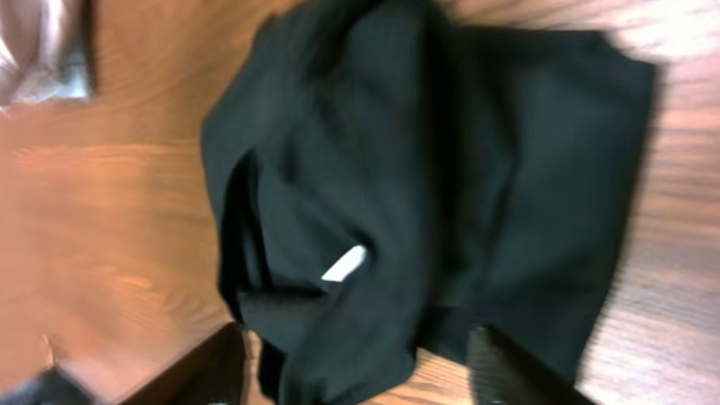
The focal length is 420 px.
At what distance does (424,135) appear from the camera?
0.20 meters

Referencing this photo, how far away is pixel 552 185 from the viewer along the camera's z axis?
0.637ft

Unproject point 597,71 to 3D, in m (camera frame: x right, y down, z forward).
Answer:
(0.103, -0.056, 0.179)

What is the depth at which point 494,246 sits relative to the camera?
0.21 metres

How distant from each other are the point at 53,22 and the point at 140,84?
0.10 m

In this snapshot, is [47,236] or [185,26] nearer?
[185,26]

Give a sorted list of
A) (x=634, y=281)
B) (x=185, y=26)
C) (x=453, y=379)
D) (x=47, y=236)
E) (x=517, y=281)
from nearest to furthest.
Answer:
(x=634, y=281) → (x=517, y=281) → (x=453, y=379) → (x=185, y=26) → (x=47, y=236)

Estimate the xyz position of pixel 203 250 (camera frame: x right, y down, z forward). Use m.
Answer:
(-0.150, 0.046, 0.403)

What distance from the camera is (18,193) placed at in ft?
2.43

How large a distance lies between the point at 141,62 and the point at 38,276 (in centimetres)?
59.3

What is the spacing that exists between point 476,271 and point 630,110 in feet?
0.34

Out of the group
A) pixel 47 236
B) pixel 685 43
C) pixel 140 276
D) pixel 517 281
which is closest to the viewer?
pixel 685 43

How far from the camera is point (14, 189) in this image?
2.473 feet

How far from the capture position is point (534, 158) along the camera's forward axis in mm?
196

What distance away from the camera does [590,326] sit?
20.4cm

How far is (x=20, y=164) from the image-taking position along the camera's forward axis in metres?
0.70

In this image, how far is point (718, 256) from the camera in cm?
17.0

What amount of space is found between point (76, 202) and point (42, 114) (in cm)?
14.4

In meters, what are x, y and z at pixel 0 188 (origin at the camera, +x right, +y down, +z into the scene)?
(-0.701, -0.028, 0.807)

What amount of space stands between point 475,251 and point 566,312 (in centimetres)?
5.2

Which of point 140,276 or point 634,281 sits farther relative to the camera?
point 140,276

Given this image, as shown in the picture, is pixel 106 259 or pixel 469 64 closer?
pixel 469 64

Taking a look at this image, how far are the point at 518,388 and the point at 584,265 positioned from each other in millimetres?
151
